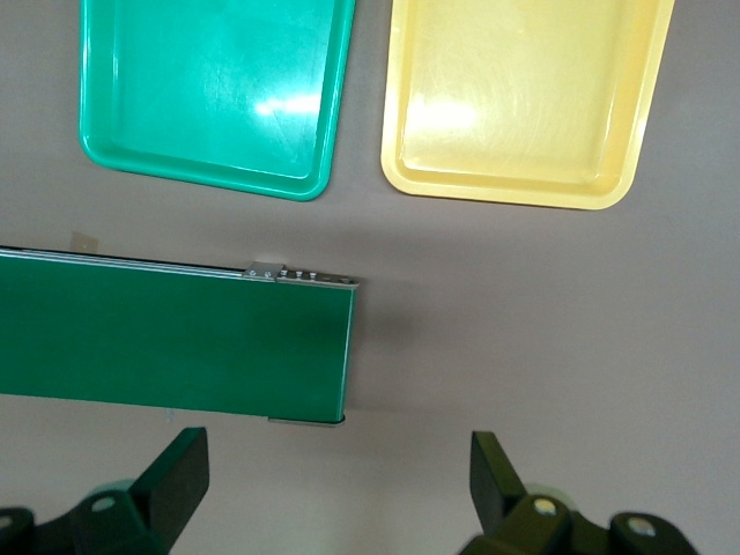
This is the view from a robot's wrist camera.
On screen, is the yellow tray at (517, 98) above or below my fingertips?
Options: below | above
above
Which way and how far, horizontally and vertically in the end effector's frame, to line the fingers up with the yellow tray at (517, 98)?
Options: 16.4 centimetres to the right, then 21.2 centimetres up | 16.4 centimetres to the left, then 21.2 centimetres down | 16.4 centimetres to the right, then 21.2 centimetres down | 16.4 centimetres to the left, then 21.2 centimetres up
16.4 centimetres to the right, then 21.2 centimetres up
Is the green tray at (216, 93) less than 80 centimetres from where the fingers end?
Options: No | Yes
Yes
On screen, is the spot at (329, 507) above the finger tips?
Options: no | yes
no
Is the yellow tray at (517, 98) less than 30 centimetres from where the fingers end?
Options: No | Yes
No
